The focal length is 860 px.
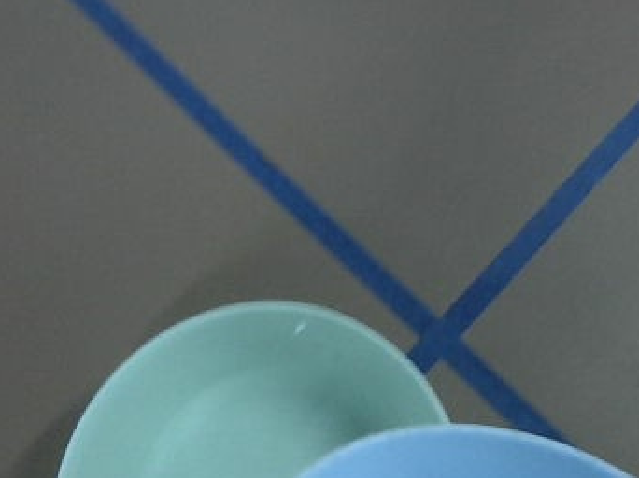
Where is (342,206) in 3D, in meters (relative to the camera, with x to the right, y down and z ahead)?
(0.010, -0.013, 0.350)

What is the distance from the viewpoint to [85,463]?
27.7 cm

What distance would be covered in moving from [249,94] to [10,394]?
15.3 centimetres

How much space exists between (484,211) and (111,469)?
170 millimetres

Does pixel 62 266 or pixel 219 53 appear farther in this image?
pixel 219 53

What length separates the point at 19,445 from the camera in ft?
1.054

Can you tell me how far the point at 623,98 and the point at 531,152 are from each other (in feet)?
0.159

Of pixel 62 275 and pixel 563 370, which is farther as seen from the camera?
pixel 62 275

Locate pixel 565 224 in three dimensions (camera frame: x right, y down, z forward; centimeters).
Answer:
(9.9, -0.6, 34.0)

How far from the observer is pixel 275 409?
1.010 feet

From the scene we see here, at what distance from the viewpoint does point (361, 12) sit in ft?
1.261

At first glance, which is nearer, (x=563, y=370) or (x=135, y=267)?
(x=563, y=370)

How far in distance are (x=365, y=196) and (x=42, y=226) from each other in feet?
0.426

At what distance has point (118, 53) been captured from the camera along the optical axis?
0.383 metres

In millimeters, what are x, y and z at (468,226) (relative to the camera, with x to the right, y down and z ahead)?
(60, -5, 343)

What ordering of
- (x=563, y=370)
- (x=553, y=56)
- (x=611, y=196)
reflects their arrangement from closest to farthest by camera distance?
1. (x=563, y=370)
2. (x=611, y=196)
3. (x=553, y=56)

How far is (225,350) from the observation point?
0.297 metres

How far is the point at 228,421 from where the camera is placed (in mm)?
309

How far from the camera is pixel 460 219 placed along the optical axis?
13.54 inches

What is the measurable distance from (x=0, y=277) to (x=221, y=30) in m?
0.139

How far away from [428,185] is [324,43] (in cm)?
8.2

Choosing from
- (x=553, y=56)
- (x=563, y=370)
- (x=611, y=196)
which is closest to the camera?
(x=563, y=370)

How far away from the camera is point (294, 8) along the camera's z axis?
38.7cm
